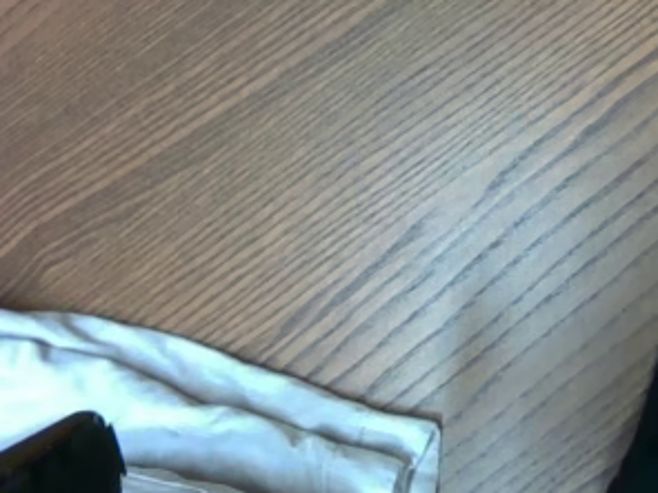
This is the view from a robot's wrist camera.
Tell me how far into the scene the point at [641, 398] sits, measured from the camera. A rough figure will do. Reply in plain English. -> 11 in from the camera.
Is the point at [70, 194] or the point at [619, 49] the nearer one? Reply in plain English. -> That's the point at [619, 49].
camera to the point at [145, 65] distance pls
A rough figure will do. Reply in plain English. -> Somewhere near 14 in.
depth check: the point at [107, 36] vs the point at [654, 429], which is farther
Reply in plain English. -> That would be the point at [107, 36].
